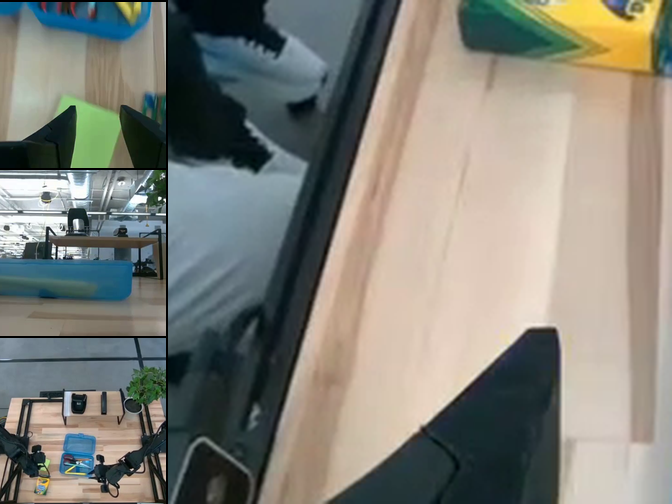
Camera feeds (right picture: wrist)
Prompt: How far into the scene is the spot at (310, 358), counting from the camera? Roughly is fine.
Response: about 34 centimetres

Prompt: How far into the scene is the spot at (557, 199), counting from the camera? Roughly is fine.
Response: about 36 centimetres

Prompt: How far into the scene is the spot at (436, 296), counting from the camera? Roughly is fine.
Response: about 35 centimetres

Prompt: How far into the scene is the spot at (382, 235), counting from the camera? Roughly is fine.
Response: about 37 centimetres

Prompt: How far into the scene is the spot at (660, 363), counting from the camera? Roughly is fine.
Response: about 31 centimetres

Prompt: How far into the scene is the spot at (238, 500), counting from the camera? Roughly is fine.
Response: about 30 centimetres

